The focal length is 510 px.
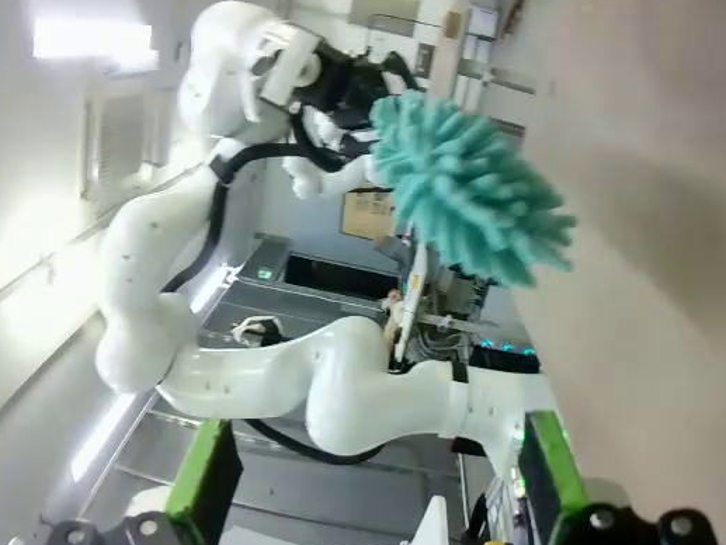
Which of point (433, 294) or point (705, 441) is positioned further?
point (433, 294)

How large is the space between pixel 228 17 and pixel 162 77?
9.075 ft

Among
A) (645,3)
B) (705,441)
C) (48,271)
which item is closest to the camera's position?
(705,441)

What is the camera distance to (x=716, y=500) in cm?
21.8

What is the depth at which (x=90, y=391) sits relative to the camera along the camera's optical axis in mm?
2662

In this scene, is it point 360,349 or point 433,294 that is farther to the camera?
point 433,294

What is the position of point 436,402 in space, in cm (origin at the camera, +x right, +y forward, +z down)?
(10.2, 69.2, 18.2)

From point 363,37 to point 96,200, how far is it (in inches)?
149.51

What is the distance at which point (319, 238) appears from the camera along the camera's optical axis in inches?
220.31

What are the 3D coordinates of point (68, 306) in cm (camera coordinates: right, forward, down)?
(-155.9, 236.7, 17.5)

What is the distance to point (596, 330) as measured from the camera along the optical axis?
16.88 inches

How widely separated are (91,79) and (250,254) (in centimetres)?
346.3

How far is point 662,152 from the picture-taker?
35.8cm

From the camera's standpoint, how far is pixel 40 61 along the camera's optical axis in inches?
68.21

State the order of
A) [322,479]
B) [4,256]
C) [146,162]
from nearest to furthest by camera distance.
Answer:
[4,256] → [146,162] → [322,479]

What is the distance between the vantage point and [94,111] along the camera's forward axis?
2264mm

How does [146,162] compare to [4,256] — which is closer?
[4,256]

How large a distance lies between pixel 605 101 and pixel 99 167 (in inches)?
103.09

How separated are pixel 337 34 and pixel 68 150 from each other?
3.899 m

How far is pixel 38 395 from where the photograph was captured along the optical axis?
2.157 metres

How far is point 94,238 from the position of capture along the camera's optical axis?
8.305 feet

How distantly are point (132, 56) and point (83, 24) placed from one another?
0.529m

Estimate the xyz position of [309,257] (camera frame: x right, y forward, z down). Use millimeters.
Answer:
(-595, 5636, -165)
